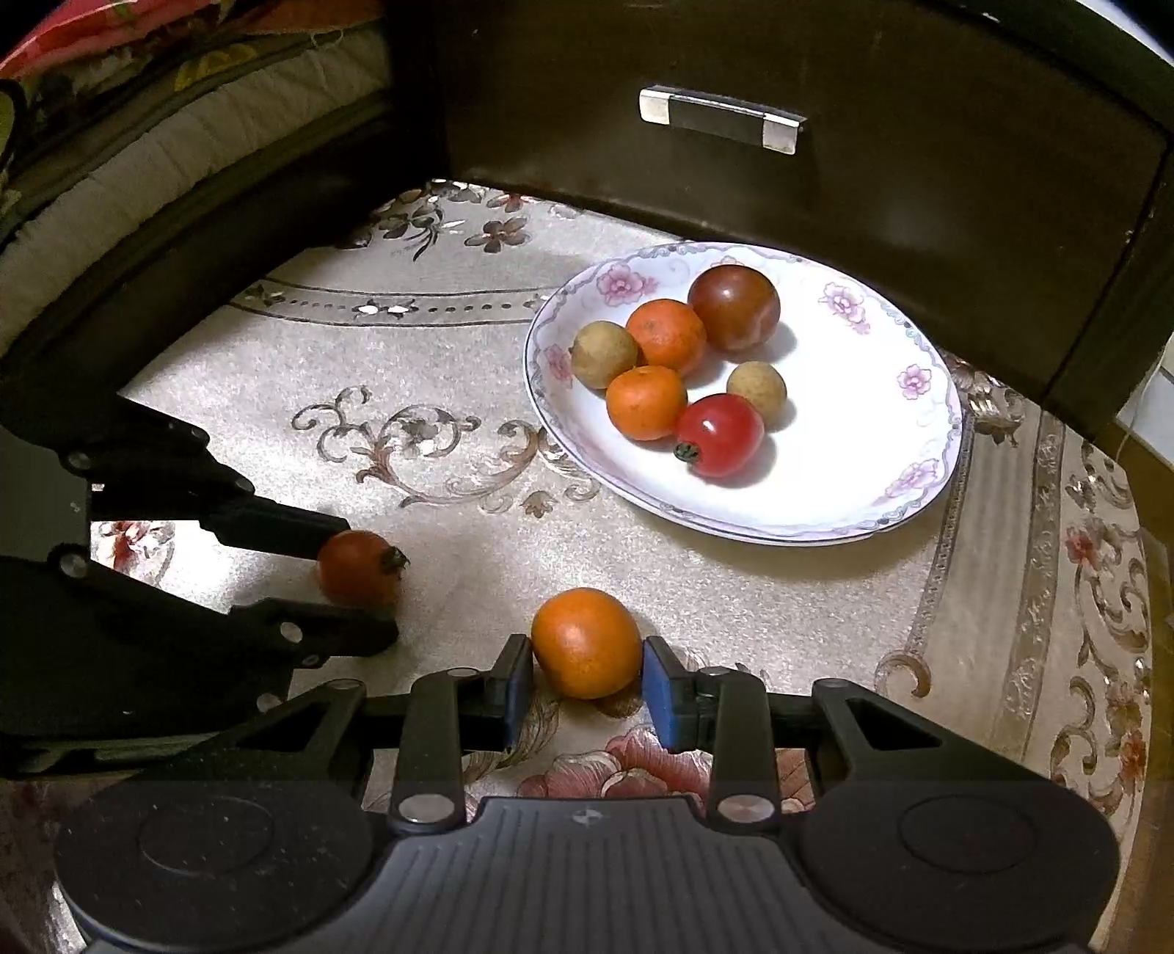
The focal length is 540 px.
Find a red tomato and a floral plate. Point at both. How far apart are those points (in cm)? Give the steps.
Red tomato: pixel (720, 435), depth ≈ 18.2 cm
Floral plate: pixel (866, 470), depth ≈ 19.3 cm
Difference across the image ≈ 6.4 cm
Depth difference = 19.3 − 18.2 = 1.1 cm
Distance = √(difference across the image² + depth difference²) = √(6.4² + 1.1²) = 6.5 cm
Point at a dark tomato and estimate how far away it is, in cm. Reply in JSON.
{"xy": [734, 309], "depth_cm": 21.3}
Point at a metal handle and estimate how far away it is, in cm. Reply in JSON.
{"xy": [720, 119], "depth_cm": 21.9}
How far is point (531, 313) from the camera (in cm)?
27.0
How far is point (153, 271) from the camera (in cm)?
24.0
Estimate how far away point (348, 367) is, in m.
0.250
